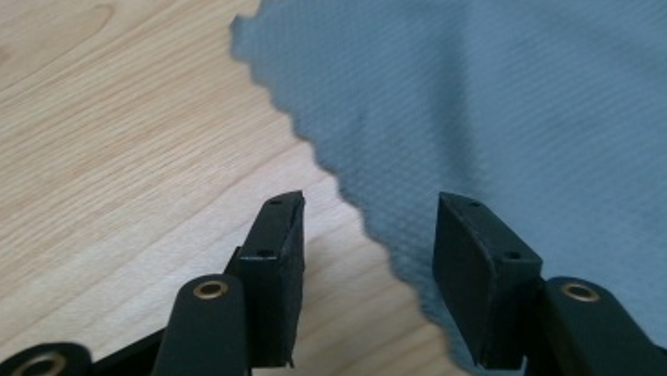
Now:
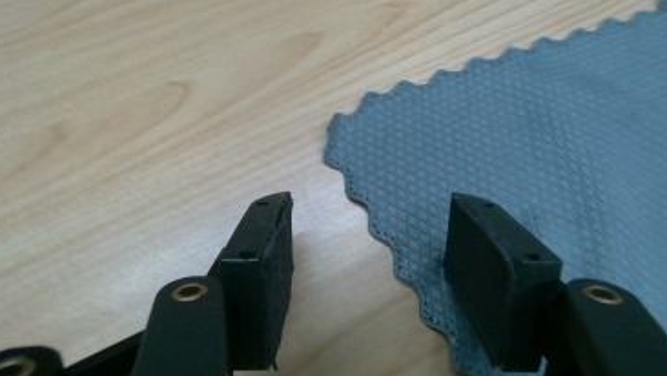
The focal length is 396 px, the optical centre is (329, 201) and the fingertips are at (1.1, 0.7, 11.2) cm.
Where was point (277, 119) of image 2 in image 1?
[189, 25]
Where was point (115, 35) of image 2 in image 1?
out of view
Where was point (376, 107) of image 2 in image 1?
[273, 10]
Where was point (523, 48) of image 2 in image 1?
out of view
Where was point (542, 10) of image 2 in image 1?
out of view
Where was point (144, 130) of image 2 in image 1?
[77, 44]
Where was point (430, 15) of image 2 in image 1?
out of view
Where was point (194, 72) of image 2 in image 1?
out of view
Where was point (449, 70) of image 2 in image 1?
out of view
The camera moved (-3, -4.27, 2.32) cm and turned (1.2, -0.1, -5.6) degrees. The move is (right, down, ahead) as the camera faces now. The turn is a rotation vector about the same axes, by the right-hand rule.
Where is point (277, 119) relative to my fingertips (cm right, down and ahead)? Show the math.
Match in image 1: (189, 25)
Lens distortion: small
Corrected for the turn = (189, 25) rotated by (-1.2, 0.1, 5.6) degrees = (208, 22)
Parallax in y = 22 - 119 = -97 px
Pixels from centre = 22 - 201 = -179 px
Depth = (focal length · move down - pixels from centre · move ahead) / parallax = (396 · (-4.27) - (-179) · 2.32) / (-97) = (-1690.92 - (-415.28)) / (-97) = -1275.64 / (-97) = 13.2 cm
Right of the camera = (x - centre x) · depth / focal length = (277 - 329) · 13.2 / 396 = -1.7 cm
Down from the camera = (y - centre y) · depth / focal length = (119 - 201) · 13.2 / 396 = -2.7 cm
From the fingertips = (right, down, depth) - fingertips = (-1.7, -2.7, 13.2) - (1.1, 0.7, 11.2) = (-2.8, -3.4, 2.0) cm
Is that point where the fingertips would close? no
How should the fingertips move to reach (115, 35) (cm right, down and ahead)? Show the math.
Match in image 1: out of view, so can't triangulate
Depth by eye ≈ 14.4 cm
Right of the camera = (x - centre x) · depth / focal length = (115 - 329) · 14.4 / 396 = -7.8 cm
Down from the camera = (y - centre y) · depth / focal length = (35 - 201) · 14.4 / 396 = -6.0 cm
From the fingertips = (right, down, depth) - fingertips = (-7.8, -6.0, 14.4) - (1.1, 0.7, 11.2) = (-8.9, -6.7, 3.2) cm
Is that point where the fingertips would close? no
